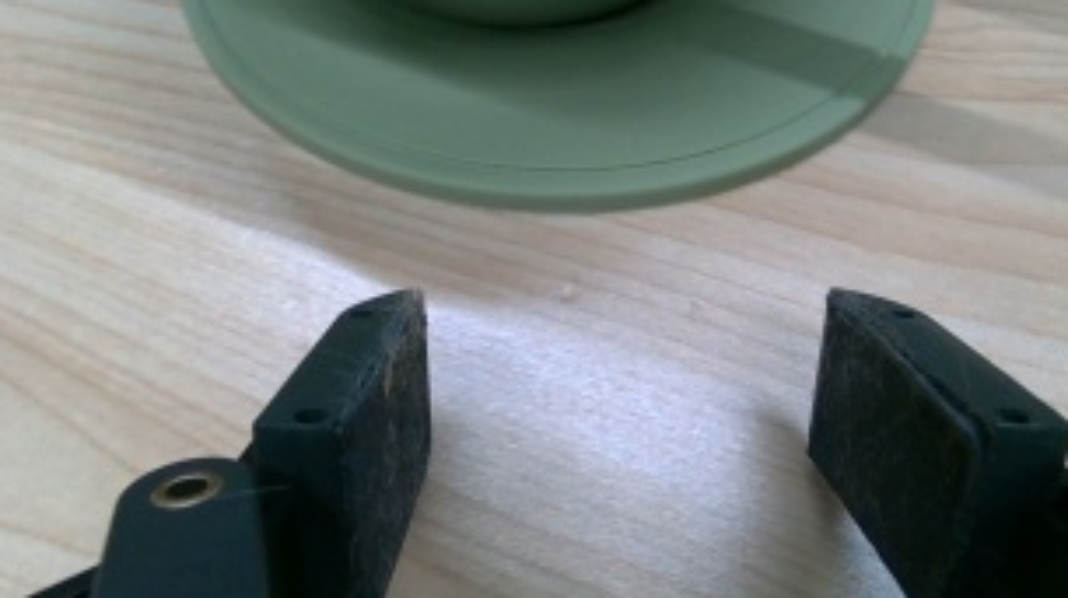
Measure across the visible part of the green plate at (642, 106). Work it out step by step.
Physical size ≈ 13.3 cm
Edges: (208, 55), (912, 55)
Size in the image = 912 − 208 = 704 px
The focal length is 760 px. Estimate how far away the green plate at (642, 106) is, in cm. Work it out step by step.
Distance = focal length × physical size ÷ size in the image = 760 × 13.3 ÷ 704 = 14.4 cm
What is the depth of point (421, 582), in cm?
9.9
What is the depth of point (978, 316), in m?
0.121
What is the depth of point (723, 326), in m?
0.119
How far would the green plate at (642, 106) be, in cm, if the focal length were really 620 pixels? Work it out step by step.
Distance = focal length × physical size ÷ size in the image = 620 × 13.3 ÷ 704 = 11.7 cm
